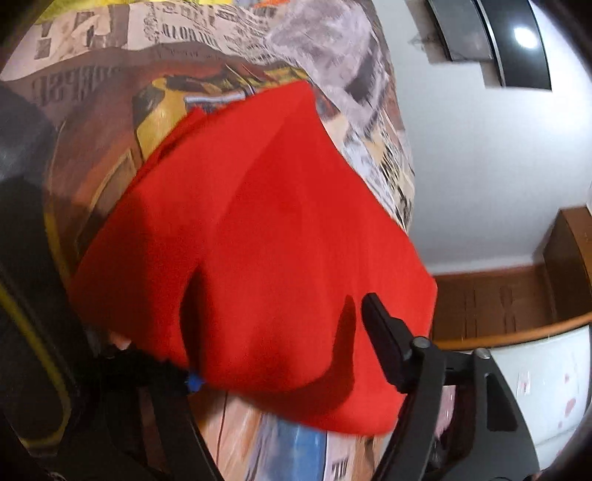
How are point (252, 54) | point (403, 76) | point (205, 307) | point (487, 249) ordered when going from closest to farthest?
point (205, 307) < point (252, 54) < point (403, 76) < point (487, 249)

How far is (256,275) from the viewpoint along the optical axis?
0.089m

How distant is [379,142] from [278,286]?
1.474 feet

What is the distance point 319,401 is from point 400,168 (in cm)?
53.2

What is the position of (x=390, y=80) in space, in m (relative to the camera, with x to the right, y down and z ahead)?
(0.238, -0.402, 0.437)

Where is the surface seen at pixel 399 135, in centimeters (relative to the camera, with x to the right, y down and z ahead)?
(27.9, -27.6, 52.5)

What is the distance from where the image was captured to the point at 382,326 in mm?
87

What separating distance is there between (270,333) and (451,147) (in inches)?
60.23

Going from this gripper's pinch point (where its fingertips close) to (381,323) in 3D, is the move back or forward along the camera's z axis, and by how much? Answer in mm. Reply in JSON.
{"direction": "back", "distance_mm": 42}

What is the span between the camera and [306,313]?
0.327 feet

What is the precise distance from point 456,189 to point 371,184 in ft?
4.803

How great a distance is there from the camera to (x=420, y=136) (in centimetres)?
113.8

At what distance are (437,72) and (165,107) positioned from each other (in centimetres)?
136.1

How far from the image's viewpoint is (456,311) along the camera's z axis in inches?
61.29

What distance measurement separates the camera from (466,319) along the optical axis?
4.727ft

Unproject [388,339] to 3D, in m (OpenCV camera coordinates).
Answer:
(0.037, 0.041, 0.080)

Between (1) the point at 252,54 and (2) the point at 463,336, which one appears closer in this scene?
(1) the point at 252,54

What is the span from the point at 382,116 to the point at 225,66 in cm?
42.7

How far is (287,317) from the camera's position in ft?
0.303

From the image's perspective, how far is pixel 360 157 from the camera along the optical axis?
281mm

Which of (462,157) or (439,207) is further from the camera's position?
(439,207)

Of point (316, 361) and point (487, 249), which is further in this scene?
point (487, 249)

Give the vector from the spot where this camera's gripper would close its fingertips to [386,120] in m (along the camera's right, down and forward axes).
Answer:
(0.217, -0.318, 0.334)

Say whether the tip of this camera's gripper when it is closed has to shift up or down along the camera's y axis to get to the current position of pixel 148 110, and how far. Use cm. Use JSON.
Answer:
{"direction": "up", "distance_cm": 9.9}

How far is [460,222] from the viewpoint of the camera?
1473mm

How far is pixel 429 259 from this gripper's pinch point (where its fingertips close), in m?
2.193

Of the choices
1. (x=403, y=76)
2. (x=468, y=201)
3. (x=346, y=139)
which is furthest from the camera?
(x=468, y=201)
